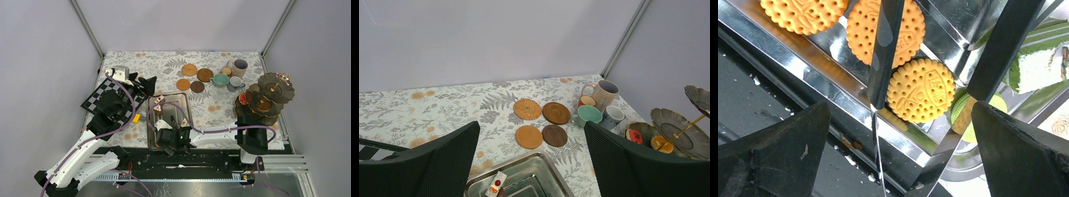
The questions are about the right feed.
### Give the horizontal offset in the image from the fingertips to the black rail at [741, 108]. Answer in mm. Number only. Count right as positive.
-104

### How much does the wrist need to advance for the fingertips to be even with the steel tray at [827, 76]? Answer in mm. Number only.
19

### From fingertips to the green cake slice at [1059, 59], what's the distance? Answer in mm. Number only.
98

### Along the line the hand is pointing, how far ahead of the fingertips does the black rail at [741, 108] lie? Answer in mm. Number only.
6

